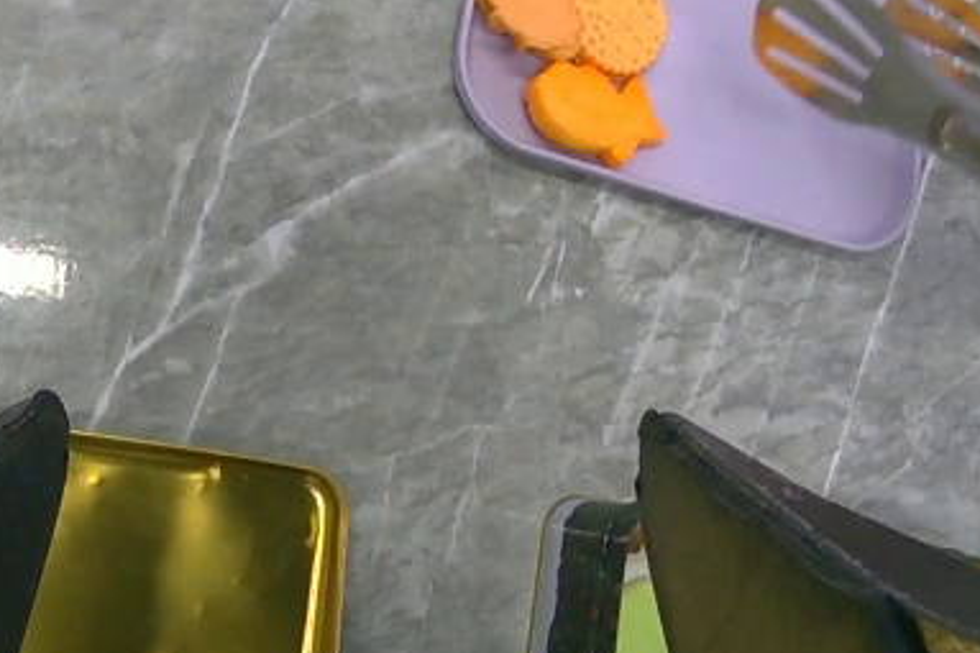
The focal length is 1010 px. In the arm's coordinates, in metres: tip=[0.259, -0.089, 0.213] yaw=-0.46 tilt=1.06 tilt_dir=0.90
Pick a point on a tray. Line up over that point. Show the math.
Tray: pixel (776, 162)
Where the gripper would land: (170, 441)
Gap right in the image ≈ 0.251 m
Gap up in the image ≈ 0.121 m
Image right, in the arm's axes = (cos(yaw), sin(yaw)) = (cos(-0.46), sin(-0.46)) = (0.896, -0.444)
Image up, in the arm's axes = (-sin(yaw), cos(yaw)) = (0.444, 0.896)
Move = gap right * image right + gap up * image up = 0.251 * (0.896, -0.444) + 0.121 * (0.444, 0.896) = (0.279, -0.003) m
Target = tip + move = (0.259, -0.089) + (0.279, -0.003) = (0.538, -0.092) m
Distance to move = sqrt(0.279^2 + (-0.003)^2) = 0.279 m
Already lined up (within 0.02 m)? 0.279 >= 0.02, so no
